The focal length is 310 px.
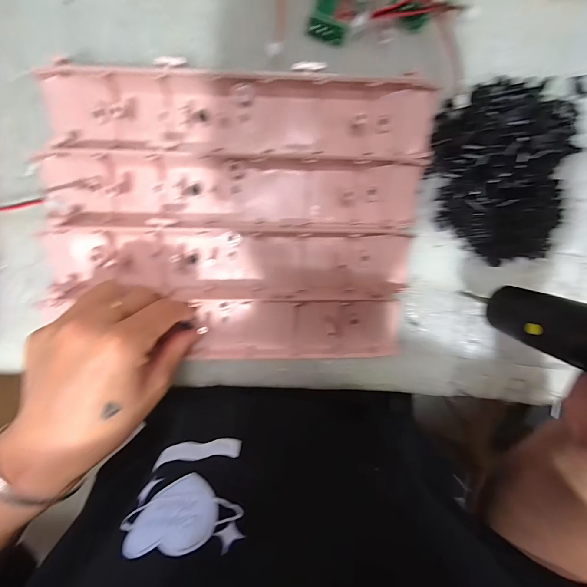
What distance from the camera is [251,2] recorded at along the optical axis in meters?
0.229

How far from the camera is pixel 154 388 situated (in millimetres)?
199

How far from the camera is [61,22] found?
0.747 feet

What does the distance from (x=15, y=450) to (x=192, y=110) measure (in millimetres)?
239

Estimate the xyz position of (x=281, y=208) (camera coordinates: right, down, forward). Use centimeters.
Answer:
(-0.9, -6.6, 24.5)

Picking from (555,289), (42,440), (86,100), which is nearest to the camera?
(42,440)

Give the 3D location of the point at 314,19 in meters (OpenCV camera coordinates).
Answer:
(0.015, -0.194, 0.222)

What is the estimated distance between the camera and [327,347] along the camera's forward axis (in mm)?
258

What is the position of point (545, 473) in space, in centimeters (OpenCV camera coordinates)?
(16.7, 11.9, 20.8)

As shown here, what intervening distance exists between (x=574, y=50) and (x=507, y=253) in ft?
0.509

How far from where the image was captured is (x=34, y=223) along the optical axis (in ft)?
0.794

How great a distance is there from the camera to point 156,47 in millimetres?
231

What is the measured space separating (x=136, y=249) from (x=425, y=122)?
0.793ft

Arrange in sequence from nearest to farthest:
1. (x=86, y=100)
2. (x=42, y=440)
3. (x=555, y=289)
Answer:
(x=42, y=440) → (x=86, y=100) → (x=555, y=289)

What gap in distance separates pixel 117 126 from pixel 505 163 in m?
0.287

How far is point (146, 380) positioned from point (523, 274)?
0.299 metres

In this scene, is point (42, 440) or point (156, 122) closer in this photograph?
point (42, 440)

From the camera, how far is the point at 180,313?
222mm

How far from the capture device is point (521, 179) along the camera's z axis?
229 mm

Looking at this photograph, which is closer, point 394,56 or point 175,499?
point 175,499

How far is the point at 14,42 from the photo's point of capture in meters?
0.233

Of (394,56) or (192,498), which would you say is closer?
(192,498)

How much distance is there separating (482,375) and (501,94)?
22.6 centimetres
